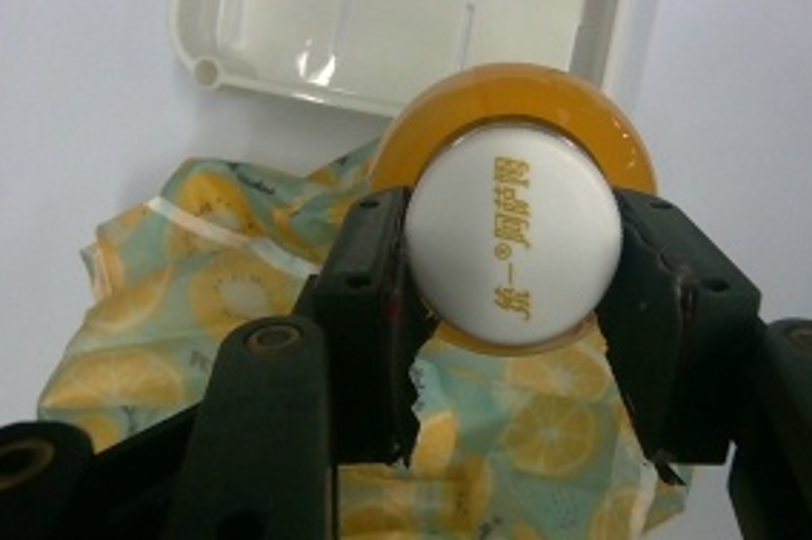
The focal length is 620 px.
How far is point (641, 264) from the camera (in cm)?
8.7
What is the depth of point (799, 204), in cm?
29.7
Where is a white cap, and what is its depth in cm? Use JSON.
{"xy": [513, 218], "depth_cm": 9.0}
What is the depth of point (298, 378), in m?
0.066
